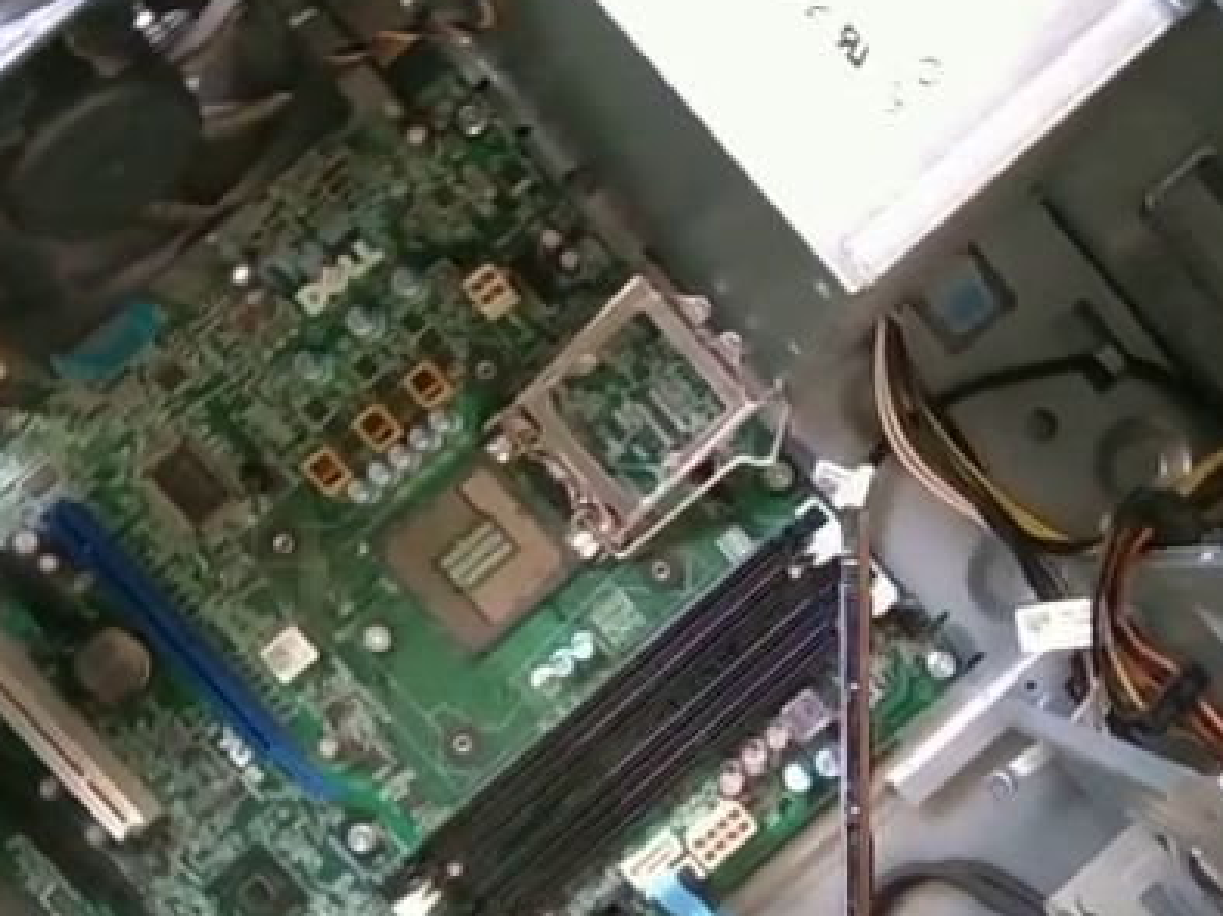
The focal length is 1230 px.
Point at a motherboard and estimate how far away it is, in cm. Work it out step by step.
Position in the image: (358, 647)
Opposite edges: (43, 909), (716, 335)
Apparent size = √((716 - 43)² + (909 - 335)²) = 885 px
Real size ≈ 25.0 cm
Depth = focal length · real size / apparent size = 1230 · 25.0 / 885 = 34.7 cm
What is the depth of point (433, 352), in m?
0.35
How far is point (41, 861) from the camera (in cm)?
34.5
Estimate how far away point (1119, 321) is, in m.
0.37
